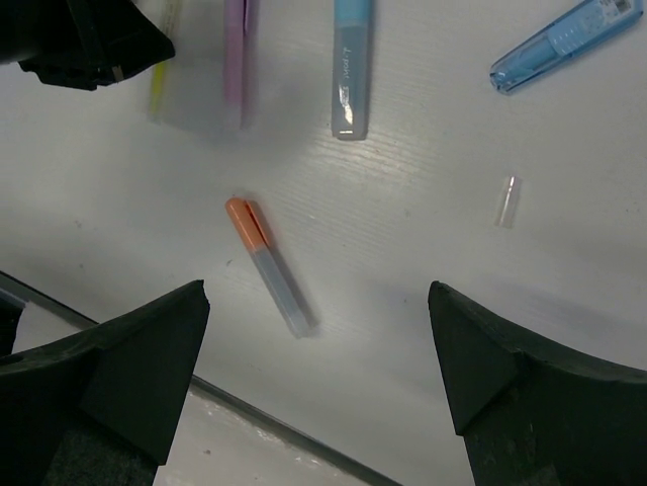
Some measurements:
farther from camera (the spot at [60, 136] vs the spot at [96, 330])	the spot at [60, 136]
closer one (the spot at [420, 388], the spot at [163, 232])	the spot at [420, 388]
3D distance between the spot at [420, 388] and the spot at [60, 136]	0.39 m
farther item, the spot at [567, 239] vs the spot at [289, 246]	the spot at [289, 246]
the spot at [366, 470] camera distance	0.31 m
